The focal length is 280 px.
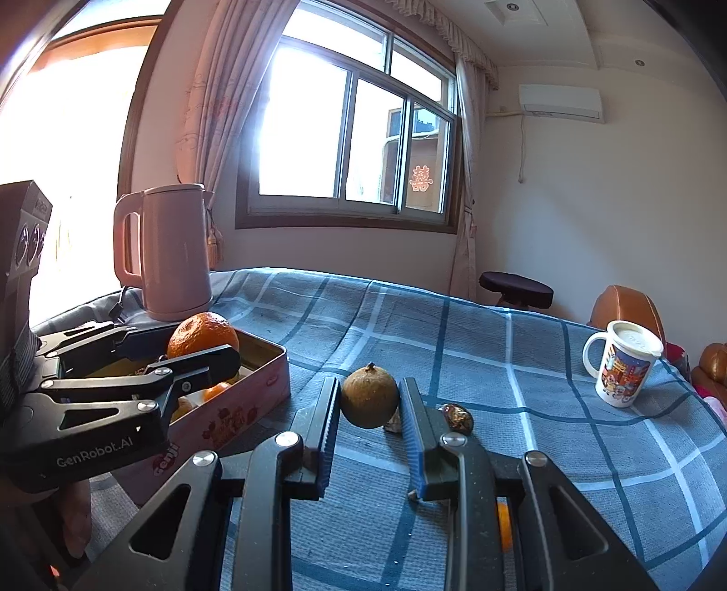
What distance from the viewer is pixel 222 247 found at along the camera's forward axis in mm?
989

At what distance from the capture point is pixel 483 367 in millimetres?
347

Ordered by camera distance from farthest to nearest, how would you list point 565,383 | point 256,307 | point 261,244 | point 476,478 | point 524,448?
1. point 261,244
2. point 256,307
3. point 565,383
4. point 524,448
5. point 476,478

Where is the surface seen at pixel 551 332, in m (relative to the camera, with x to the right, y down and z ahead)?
(0.290, 0.030, 0.367)

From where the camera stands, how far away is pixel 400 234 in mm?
1837

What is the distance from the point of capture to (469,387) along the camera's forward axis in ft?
0.997

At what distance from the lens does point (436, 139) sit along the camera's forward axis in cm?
197.8

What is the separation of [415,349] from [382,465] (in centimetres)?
19.7

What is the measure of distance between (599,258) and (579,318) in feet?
1.760

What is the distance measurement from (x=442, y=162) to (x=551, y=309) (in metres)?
1.565

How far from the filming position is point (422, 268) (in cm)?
212.0

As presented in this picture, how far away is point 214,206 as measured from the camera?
3.234 feet

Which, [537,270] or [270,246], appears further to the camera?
[537,270]

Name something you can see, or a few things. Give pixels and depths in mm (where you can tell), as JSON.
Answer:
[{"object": "brown round fruit", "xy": [369, 395], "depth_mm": 109}, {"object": "tin", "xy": [268, 363]}]

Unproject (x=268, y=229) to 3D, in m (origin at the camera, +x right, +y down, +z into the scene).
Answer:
(-0.458, -0.393, 1.212)

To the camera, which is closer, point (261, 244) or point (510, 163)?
point (261, 244)

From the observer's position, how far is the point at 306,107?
1.171 meters

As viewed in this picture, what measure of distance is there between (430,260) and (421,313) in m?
1.837
